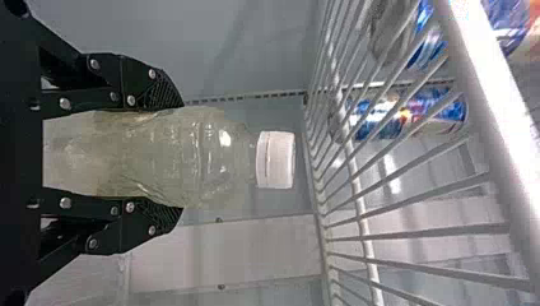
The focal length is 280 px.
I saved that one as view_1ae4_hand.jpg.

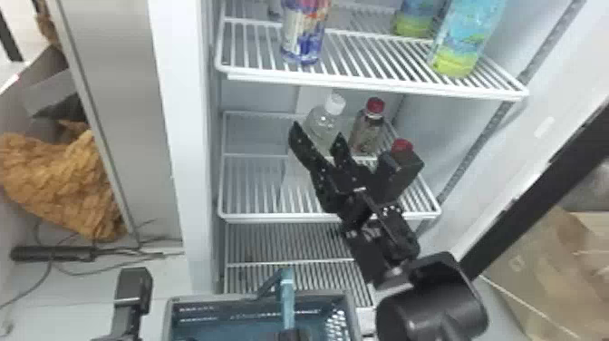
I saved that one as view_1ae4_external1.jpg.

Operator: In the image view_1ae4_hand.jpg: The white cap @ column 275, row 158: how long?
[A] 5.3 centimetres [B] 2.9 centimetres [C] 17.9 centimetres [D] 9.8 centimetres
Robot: [B] 2.9 centimetres
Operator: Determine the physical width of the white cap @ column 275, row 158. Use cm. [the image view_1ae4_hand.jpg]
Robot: 1.9 centimetres
